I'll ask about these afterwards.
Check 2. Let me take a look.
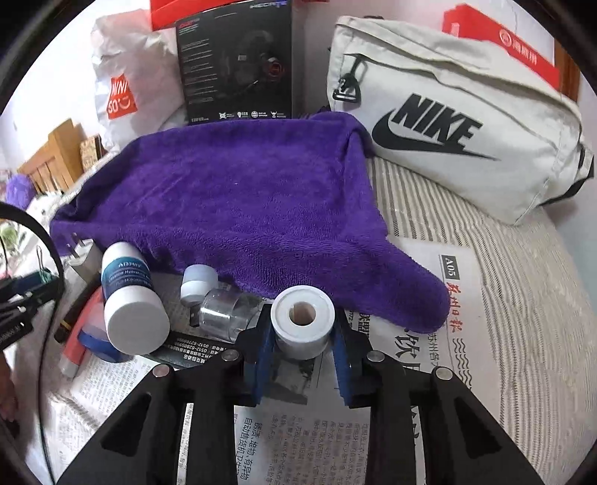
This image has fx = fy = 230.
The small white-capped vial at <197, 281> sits 119 millimetres from the camera.
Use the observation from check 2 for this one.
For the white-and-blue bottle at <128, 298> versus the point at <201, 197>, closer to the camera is the white-and-blue bottle at <128, 298>.
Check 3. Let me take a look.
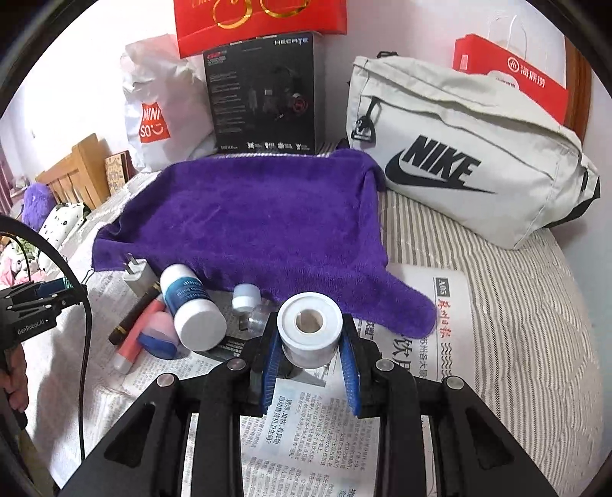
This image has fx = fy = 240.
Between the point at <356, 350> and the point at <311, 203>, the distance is 225 millimetres.
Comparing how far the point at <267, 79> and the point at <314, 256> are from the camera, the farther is the point at <267, 79>.
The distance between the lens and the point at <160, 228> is 266 millimetres.
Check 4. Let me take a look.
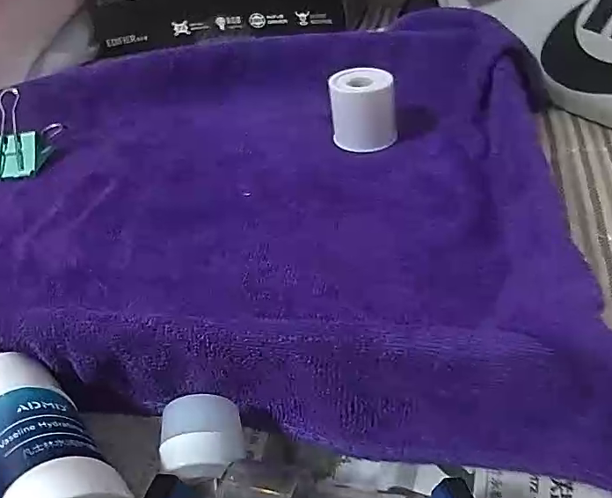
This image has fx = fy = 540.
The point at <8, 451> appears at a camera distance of 108 millimetres.
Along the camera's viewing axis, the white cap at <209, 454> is 126 millimetres out.
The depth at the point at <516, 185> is 174 millimetres.
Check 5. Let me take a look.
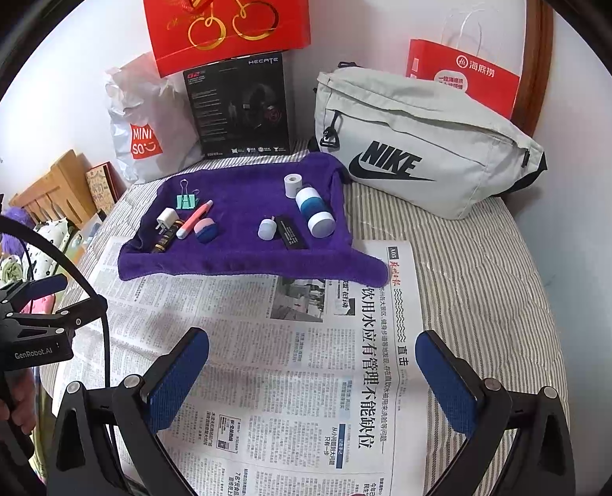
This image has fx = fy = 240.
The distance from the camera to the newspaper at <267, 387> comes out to 212 millimetres.
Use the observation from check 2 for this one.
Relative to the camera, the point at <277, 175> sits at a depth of 219 millimetres.
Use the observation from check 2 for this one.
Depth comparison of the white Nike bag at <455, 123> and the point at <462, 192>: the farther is the point at <462, 192>.
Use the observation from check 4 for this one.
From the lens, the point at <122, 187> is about 254 millimetres away.
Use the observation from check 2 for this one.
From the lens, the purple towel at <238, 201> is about 190 millimetres away.
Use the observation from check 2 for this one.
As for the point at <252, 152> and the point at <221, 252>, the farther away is the point at <252, 152>.
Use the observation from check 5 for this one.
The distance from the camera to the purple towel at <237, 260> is 290 millimetres.
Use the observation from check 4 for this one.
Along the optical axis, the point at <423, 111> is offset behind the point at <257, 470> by 139 millimetres.
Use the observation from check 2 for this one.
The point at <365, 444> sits 80 millimetres from the camera.
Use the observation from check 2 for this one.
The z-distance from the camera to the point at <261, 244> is 114 millimetres.
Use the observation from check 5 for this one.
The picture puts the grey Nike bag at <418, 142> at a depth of 309 millimetres.
